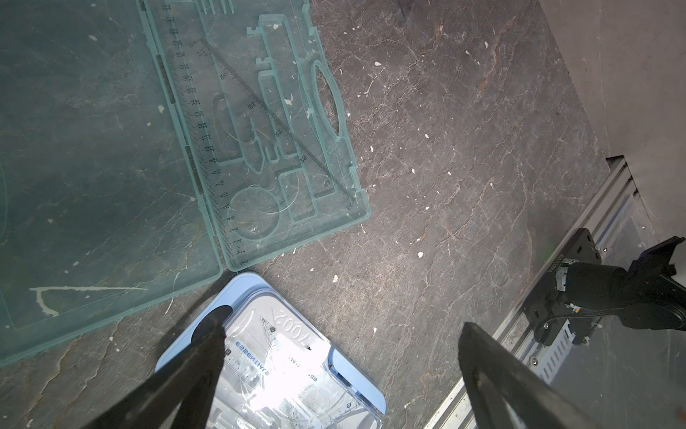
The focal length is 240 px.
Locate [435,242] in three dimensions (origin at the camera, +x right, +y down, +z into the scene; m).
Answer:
(0.117, 0.044, 0.303)

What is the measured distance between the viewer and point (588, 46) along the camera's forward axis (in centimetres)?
45.2

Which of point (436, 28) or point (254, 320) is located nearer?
point (254, 320)

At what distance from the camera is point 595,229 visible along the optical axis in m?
0.430

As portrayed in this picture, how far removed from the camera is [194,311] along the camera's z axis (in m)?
0.206

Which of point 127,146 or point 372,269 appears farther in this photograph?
point 372,269

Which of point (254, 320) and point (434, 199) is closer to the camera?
point (254, 320)

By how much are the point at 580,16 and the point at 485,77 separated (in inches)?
10.81

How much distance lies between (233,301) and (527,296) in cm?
40.1

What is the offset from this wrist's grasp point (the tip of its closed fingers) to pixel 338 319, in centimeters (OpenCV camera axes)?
(-0.3, 6.1, 15.4)

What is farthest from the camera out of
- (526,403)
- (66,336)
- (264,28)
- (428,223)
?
(428,223)

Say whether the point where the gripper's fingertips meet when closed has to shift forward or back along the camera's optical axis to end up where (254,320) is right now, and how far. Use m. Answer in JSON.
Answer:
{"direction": "forward", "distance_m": 0.107}

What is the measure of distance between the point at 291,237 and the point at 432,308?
7.52 inches

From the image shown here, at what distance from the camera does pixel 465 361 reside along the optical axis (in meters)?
0.090

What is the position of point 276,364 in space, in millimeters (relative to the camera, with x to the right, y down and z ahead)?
(-57, 128, 206)

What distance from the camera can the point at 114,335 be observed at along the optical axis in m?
0.185

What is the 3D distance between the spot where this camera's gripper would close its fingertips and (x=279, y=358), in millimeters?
144

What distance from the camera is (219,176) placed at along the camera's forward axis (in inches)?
8.65

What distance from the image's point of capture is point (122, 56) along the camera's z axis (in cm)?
20.1

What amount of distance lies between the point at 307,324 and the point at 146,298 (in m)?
0.133

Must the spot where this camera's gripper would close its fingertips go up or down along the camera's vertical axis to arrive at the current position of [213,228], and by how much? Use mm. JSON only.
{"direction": "up", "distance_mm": 31}

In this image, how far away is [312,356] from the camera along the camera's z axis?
21.7 cm

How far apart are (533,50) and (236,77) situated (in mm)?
489

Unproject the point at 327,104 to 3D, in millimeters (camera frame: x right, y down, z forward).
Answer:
(-16, -103, 263)

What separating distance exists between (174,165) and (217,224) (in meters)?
0.059

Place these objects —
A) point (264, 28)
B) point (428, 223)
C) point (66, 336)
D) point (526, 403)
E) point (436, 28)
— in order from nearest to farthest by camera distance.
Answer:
point (526, 403) → point (66, 336) → point (264, 28) → point (428, 223) → point (436, 28)

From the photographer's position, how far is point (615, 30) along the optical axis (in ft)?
1.375
